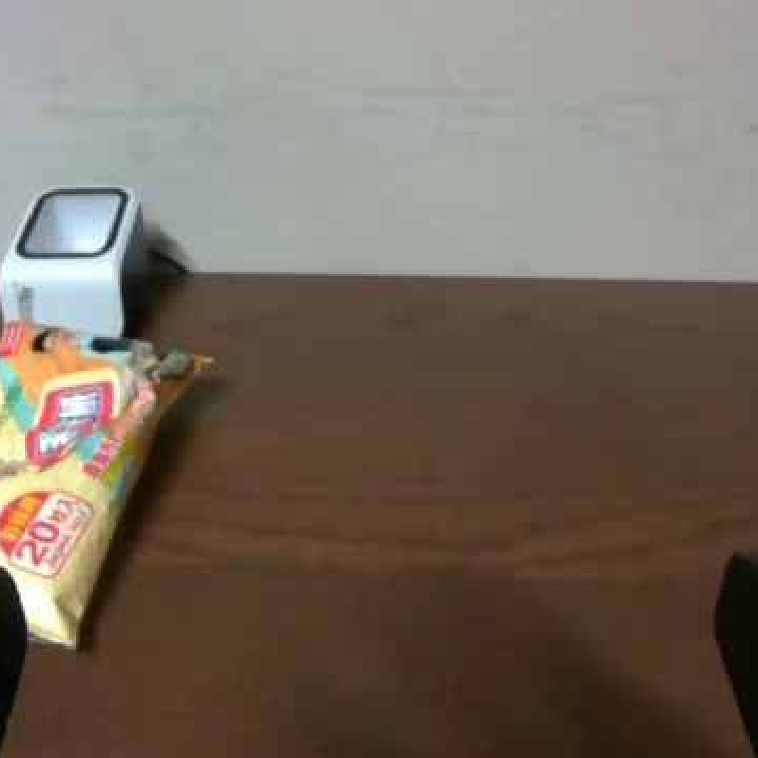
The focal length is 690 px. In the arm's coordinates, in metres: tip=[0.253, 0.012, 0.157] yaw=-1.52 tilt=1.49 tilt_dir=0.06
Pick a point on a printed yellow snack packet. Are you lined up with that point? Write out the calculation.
Printed yellow snack packet: pixel (17, 512)
Where the gripper would land if lowered vertically: below the picture
Offset right in the picture ≈ -0.147 m
Offset up in the picture ≈ 0.156 m
Picture right, in the arm's axes = (cos(yaw), sin(yaw)) = (cos(-1.52), sin(-1.52)) = (0.051, -0.999)
Picture up, in the arm's axes = (-sin(yaw), cos(yaw)) = (0.999, 0.051)
Move = offset right × picture right + offset up × picture up = -0.147 × (0.051, -0.999) + 0.156 × (0.999, 0.051) = (0.148, 0.155) m
New position = tip + move = (0.253, 0.012) + (0.148, 0.155) = (0.401, 0.167) m
Length of the move = √(0.148² + 0.155²) = 0.214 m
Lined up (within 0.02 m)? 0.214 ≥ 0.02, so no
